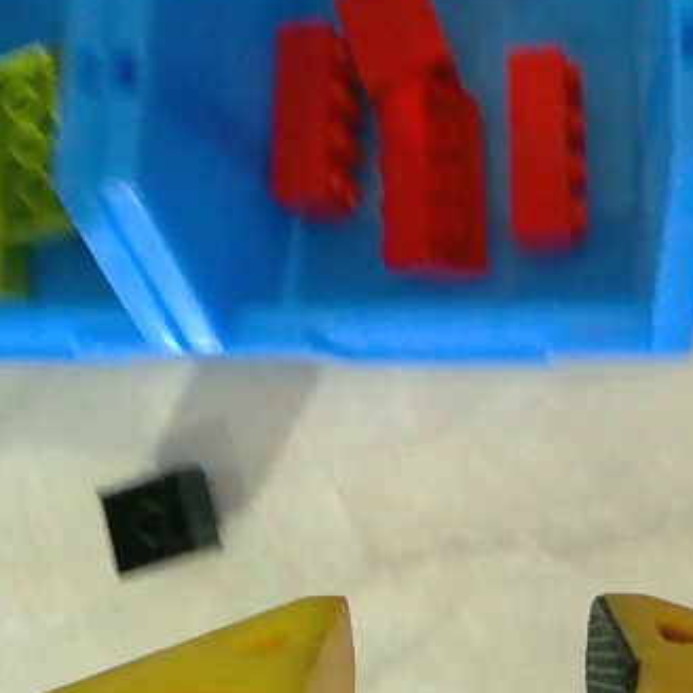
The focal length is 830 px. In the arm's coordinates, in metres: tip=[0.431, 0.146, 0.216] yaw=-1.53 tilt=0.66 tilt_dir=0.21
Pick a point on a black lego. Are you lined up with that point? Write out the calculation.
Black lego: pixel (159, 520)
Where the gripper would land, going straight down: (544, 535)
Error right in the image: about -0.132 m
Error up in the image: about 0.005 m
Image right, in the arm's axes = (cos(yaw), sin(yaw)) = (cos(-1.53), sin(-1.53)) = (0.041, -0.999)
Image up, in the arm's axes = (-sin(yaw), cos(yaw)) = (0.999, 0.041)
Move = error right * image right + error up * image up = -0.132 * (0.041, -0.999) + 0.005 * (0.999, 0.041) = (0.000, 0.132) m
Target = tip + move = (0.431, 0.146) + (0.000, 0.132) = (0.431, 0.278) m
Length of the move = sqrt(0.000^2 + 0.132^2) = 0.132 m
Lined up (within 0.02 m)? 0.132 >= 0.02, so no
